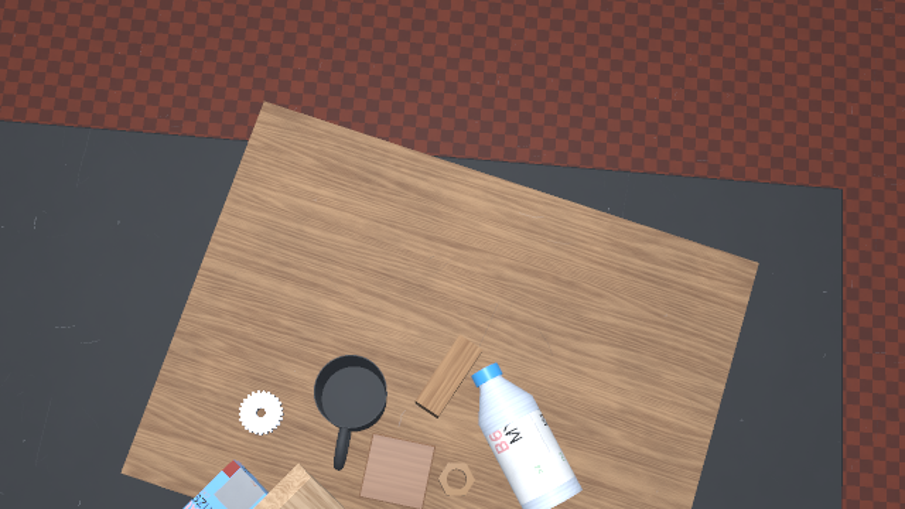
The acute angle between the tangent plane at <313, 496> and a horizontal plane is 48 deg.
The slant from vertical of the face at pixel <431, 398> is 90 deg.
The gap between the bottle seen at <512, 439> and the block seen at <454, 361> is 0.2 inches.
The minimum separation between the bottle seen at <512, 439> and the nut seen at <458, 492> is 1.2 inches.
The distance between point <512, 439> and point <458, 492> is 3.3 inches.
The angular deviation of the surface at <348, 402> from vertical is 90 deg.
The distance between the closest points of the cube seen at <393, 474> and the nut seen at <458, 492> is 0.4 inches.
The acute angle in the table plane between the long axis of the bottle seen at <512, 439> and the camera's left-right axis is 62 deg.
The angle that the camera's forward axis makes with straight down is 12 deg.
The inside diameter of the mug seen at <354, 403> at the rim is 2.7 inches.
